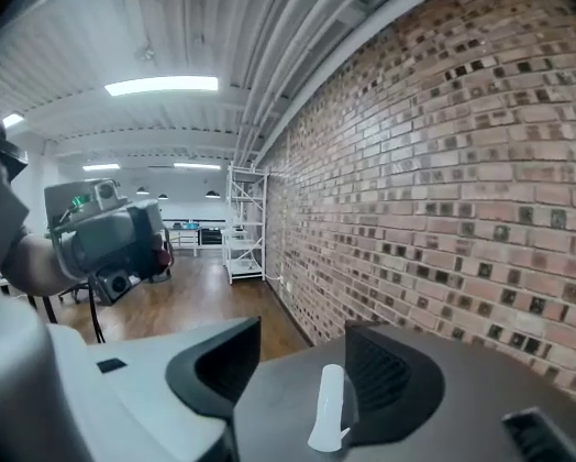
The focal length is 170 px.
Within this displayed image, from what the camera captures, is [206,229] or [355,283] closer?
[355,283]

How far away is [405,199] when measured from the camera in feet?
1.93

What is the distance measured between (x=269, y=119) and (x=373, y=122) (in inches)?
100.31

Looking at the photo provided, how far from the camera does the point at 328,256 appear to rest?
44.09 inches

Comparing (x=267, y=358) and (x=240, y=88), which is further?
(x=240, y=88)

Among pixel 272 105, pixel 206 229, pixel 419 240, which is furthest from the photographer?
pixel 206 229

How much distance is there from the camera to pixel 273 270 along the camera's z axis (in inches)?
95.34

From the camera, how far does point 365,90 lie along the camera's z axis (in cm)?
74.6

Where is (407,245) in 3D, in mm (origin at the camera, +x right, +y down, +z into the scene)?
(483, 58, 576)

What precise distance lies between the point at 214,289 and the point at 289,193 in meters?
1.85

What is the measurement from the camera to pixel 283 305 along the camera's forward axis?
199.4 centimetres

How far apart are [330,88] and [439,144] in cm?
107.8

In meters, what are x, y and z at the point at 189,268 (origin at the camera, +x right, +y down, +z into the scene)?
(-2.110, 0.788, 3.268)

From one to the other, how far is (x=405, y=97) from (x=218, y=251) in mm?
5357

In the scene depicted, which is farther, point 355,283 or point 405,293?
point 355,283

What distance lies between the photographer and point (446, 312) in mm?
392

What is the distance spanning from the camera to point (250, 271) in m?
2.86

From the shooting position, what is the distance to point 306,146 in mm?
1471

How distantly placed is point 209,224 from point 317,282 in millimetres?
4273

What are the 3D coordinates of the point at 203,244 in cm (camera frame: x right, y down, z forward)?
(-253.3, 39.7, 476.6)

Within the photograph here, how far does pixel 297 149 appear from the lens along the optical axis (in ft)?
5.46

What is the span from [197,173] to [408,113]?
16.540ft

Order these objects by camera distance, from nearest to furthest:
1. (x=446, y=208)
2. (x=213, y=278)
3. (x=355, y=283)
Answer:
1. (x=446, y=208)
2. (x=355, y=283)
3. (x=213, y=278)
